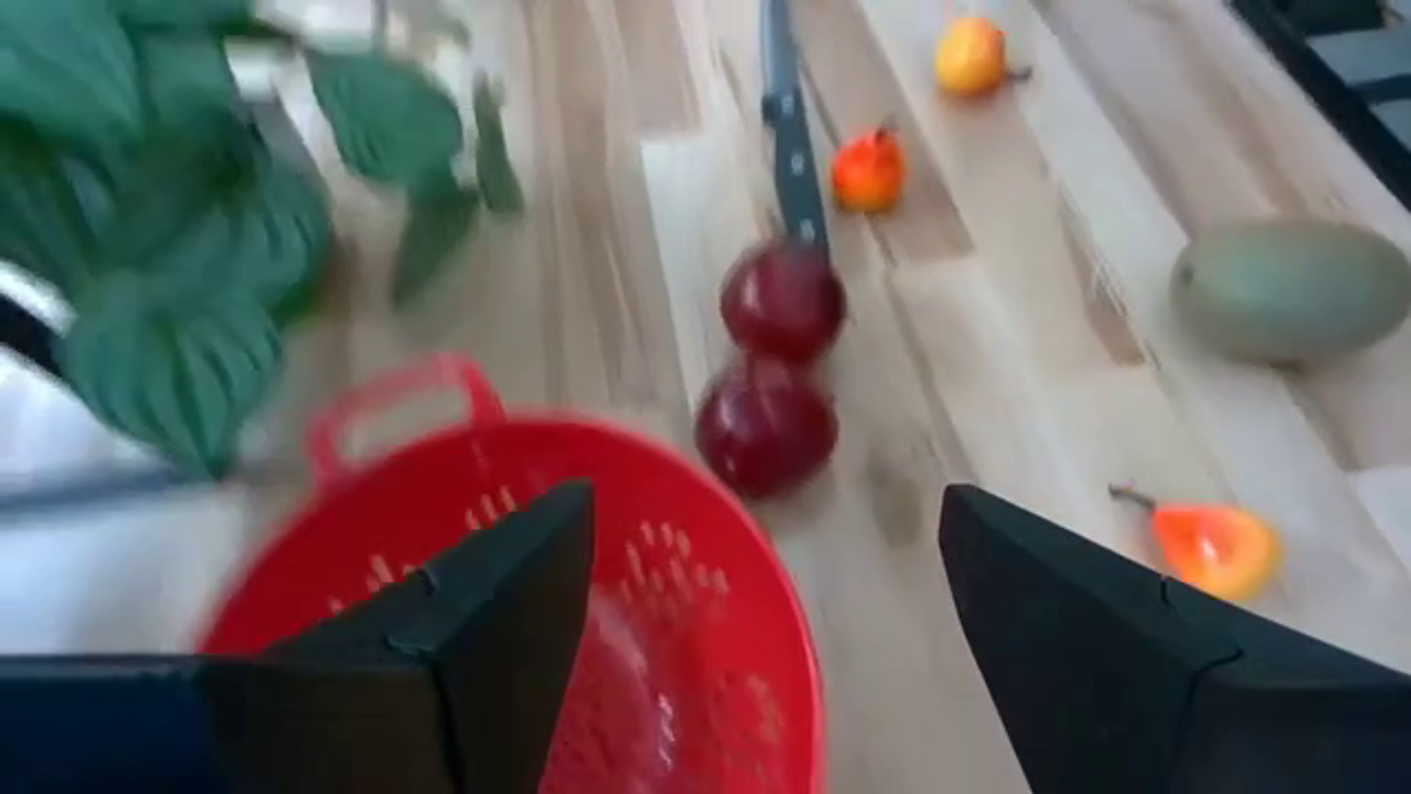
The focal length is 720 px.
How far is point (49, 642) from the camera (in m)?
0.250
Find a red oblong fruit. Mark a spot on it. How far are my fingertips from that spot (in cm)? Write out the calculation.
Where the fingertips would meet: pixel (776, 528), depth: about 11.0 cm
Red oblong fruit: pixel (781, 296), depth: about 25.1 cm
Ahead = object depth - fingertip depth = 25.1 - 11.0 = 14.1 cm
Right of the fingertips: about 1.5 cm
Down from the fingertips: about -5.7 cm
Total distance = sqrt(ahead^2 + right^2 + down^2) = sqrt(14.1^2 + 1.5^2 + (-5.7)^2) = 15.3 cm
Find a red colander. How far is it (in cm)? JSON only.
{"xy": [693, 704], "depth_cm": 21.4}
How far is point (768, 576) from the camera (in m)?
0.175
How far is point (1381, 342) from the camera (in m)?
0.273
